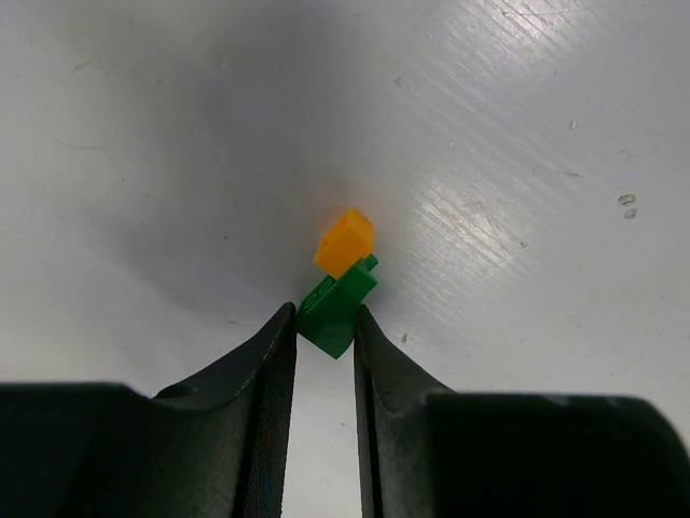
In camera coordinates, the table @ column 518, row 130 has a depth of 4.8 inches.
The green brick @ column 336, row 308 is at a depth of 5.3 inches.
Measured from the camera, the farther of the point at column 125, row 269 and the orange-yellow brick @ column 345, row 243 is the point at column 125, row 269.
